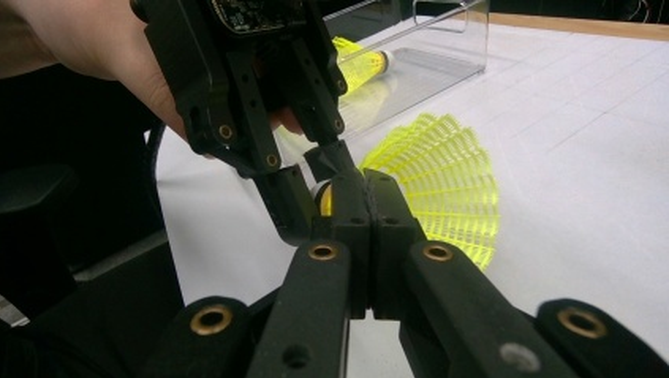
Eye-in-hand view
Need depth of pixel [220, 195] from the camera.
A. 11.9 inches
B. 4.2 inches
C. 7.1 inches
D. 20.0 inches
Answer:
A
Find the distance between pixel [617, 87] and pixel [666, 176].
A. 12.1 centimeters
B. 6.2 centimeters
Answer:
A
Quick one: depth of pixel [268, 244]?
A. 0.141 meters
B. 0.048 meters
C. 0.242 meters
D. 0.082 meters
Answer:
C
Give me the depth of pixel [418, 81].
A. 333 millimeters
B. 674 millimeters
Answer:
A
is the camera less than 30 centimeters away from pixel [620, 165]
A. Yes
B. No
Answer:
A
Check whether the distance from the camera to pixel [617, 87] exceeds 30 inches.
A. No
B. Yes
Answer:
A
